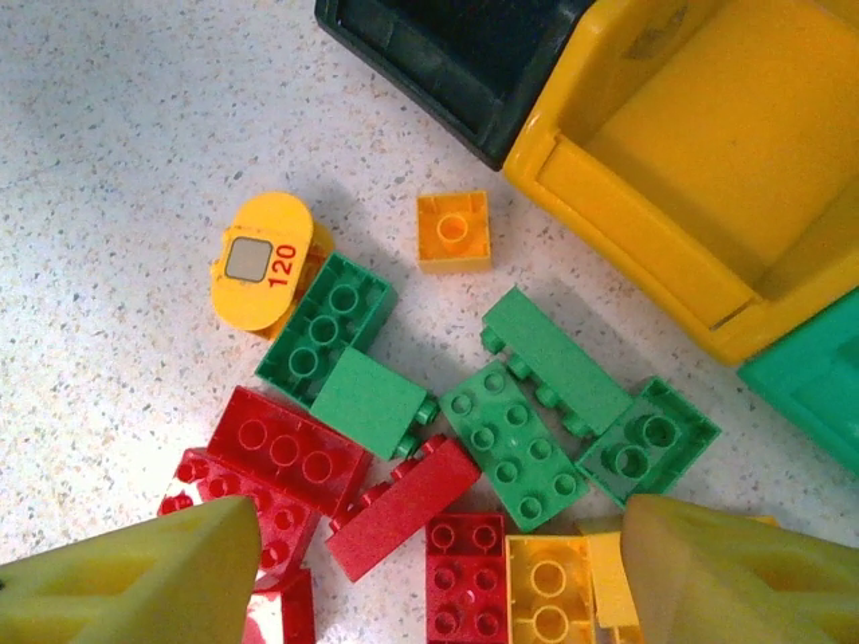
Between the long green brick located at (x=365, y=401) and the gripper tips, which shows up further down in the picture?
The gripper tips
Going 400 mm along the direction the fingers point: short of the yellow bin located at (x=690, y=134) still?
No
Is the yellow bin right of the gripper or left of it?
Right
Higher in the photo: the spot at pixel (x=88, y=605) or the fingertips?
The fingertips
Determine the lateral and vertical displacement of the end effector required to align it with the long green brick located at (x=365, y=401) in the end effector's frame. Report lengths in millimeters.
Left: 28 mm; down: 47 mm
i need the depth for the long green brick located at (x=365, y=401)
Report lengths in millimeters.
209 mm
